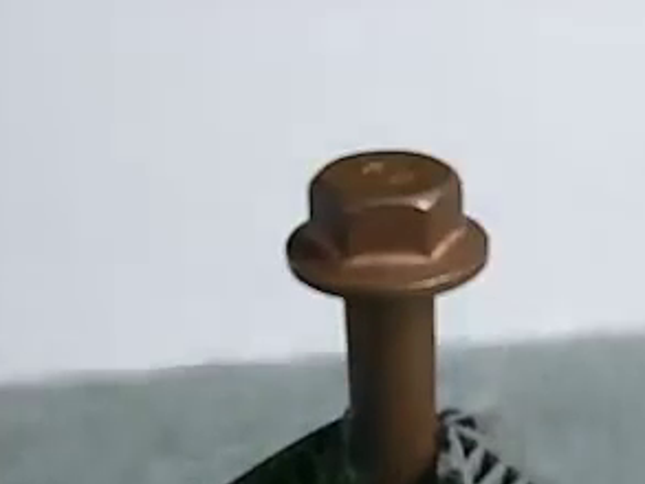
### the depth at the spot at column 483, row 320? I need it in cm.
roughly 51.3 centimeters

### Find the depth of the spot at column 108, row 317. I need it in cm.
roughly 47.8 centimeters

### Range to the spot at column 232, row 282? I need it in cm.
roughly 48.1 centimeters

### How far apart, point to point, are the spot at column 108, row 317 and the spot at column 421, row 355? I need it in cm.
roughly 37.9 centimeters

